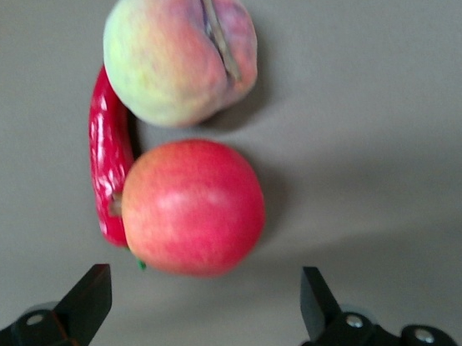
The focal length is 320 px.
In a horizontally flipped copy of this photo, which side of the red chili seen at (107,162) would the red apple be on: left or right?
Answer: left
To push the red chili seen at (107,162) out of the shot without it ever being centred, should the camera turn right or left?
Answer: right
